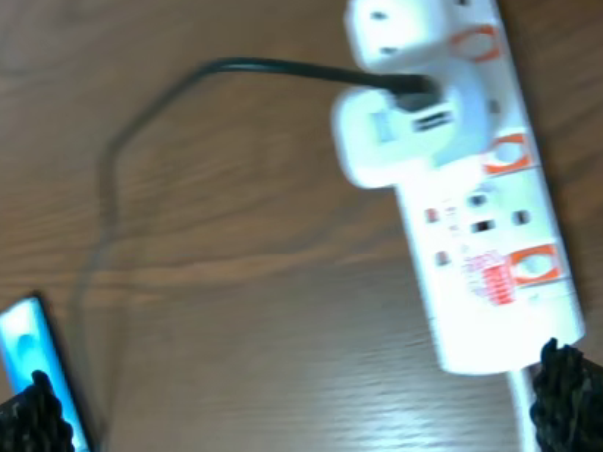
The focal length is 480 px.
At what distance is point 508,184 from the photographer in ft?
0.748

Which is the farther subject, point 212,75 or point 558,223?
point 212,75

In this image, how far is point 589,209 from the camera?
23.6cm

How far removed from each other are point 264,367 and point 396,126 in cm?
18.8

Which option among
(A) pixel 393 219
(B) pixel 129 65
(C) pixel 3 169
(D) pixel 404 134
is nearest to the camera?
(D) pixel 404 134

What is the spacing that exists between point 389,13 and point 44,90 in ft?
1.026

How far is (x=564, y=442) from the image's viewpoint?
0.078 m

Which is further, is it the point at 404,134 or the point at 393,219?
the point at 393,219

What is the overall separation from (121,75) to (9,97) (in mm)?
143

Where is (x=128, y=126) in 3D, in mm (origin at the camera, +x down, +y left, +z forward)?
(-77, 134, 365)

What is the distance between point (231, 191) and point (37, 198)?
210mm

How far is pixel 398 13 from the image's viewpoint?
0.796 ft

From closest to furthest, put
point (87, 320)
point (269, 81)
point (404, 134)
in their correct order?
point (404, 134)
point (269, 81)
point (87, 320)

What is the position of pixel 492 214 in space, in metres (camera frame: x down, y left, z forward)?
(-0.005, -0.090, 0.229)

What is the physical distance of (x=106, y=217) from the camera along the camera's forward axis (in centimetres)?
38.0

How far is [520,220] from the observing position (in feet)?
0.744

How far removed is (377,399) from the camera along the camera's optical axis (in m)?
0.287

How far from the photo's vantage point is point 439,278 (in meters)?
0.242

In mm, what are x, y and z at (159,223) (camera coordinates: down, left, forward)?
(-2, 108, 356)

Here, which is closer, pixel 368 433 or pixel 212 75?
pixel 368 433

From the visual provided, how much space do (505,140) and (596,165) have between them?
47 millimetres

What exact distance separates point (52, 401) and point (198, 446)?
0.292m

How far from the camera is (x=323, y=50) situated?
292 mm
